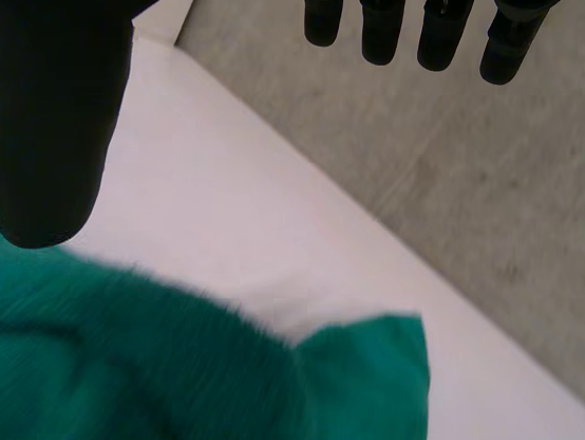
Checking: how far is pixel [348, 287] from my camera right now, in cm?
45.7cm

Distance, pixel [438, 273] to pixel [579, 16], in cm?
38.0cm

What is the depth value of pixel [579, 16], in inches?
19.4in

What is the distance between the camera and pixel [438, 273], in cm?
62.3cm

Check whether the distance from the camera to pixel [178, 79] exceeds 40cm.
yes

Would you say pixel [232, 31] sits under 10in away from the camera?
no

